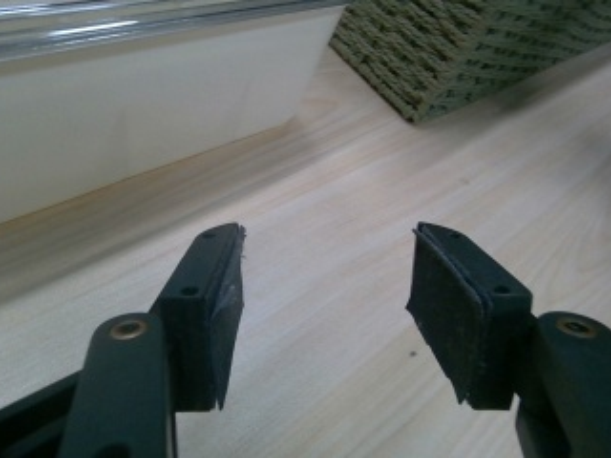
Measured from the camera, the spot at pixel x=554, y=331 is 66 millimeters away.
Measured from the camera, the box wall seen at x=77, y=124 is 138 millimeters away.
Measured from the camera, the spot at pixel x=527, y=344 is 71 millimeters away.
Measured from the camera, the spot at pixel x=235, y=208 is 192 millimeters away.
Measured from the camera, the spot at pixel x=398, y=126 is 268 millimeters away.
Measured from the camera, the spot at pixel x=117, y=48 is 124 millimeters away.
